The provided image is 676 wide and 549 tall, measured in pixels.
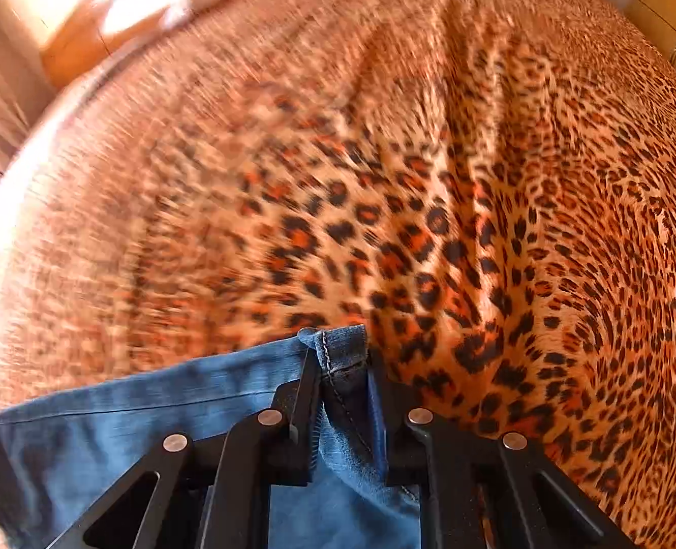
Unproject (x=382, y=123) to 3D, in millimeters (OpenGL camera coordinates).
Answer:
(33, 111, -211)

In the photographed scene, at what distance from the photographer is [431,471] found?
61mm

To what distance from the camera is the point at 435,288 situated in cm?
15.5

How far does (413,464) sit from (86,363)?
23.5 cm

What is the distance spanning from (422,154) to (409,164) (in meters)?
0.01

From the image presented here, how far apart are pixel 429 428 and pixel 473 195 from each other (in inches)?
5.62

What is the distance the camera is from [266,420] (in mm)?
78

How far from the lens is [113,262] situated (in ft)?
0.67

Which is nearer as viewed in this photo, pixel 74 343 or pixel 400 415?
pixel 400 415

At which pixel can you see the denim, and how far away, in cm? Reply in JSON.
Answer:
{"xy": [130, 419], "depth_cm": 13.7}

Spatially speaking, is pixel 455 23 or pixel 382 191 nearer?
pixel 382 191

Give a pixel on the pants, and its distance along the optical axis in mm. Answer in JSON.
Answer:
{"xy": [338, 347], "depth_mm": 120}

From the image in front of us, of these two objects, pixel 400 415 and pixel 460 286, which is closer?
pixel 400 415

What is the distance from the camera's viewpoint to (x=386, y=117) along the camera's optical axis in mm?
213

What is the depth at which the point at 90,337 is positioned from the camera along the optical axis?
181mm

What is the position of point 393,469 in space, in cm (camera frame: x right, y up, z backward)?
(1.4, -4.9, -6.7)

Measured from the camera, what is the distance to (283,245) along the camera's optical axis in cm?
18.0

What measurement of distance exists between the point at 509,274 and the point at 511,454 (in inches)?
4.47

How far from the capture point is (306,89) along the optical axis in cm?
24.4
